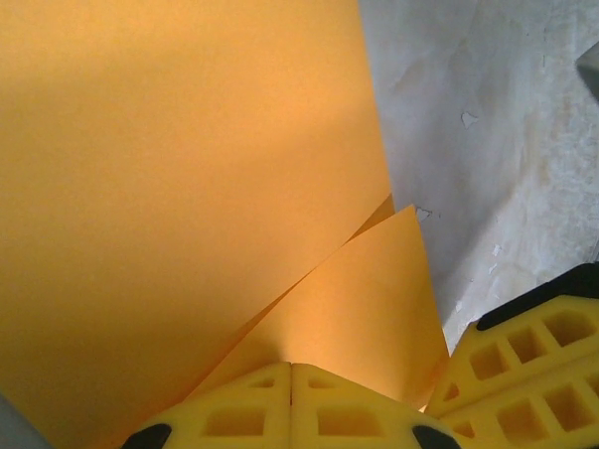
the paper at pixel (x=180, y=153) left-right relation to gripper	Left.
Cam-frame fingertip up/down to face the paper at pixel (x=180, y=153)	Up.
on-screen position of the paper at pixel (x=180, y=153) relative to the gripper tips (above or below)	Above.
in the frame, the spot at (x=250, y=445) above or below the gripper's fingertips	Below.
